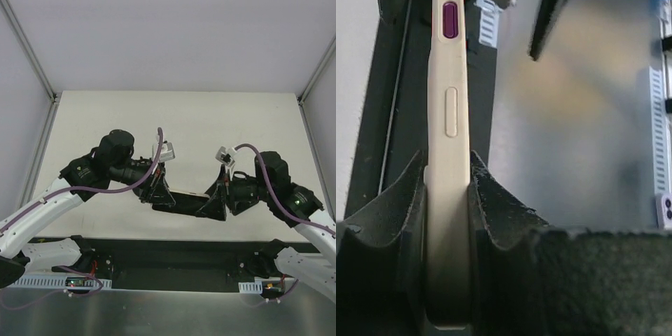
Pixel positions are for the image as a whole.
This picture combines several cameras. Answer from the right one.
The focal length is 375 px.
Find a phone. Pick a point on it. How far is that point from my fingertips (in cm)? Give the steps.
Where the fingertips would meet: at (448, 158), depth ~ 14.9 cm
Phone: at (448, 100), depth ~ 12.0 cm
Ahead = object depth - fingertip depth = 12.0 - 14.9 = -2.9 cm
Right of the fingertips ~ 0.0 cm
Down from the fingertips ~ -2.2 cm
Distance = sqrt(ahead**2 + right**2 + down**2) = sqrt((-2.9)**2 + 0.0**2 + (-2.2)**2) = 3.6 cm
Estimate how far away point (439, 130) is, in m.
0.115
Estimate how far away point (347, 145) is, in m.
0.400
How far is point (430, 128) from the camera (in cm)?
11.7
